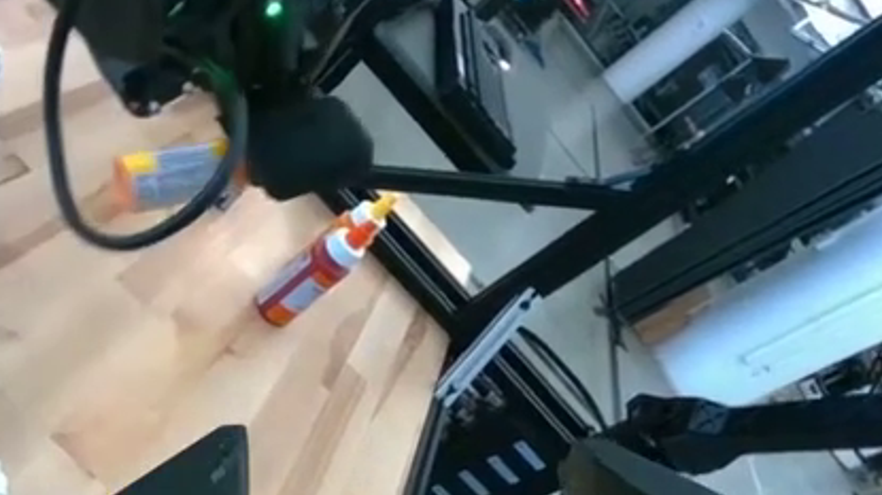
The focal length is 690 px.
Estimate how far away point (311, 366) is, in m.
0.557
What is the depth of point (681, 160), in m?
0.572
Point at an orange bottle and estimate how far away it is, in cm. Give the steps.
Location: (324, 266)
Edges: (262, 315), (375, 222)
Span in pixels = sqrt((375 - 262)^2 + (315 - 222)^2) = 146 px
Actual span ≈ 11.4 cm
Depth = focal length * actual span / span in pixels = 690 * 11.4 / 146 = 53.9 cm
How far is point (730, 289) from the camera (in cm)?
370.4
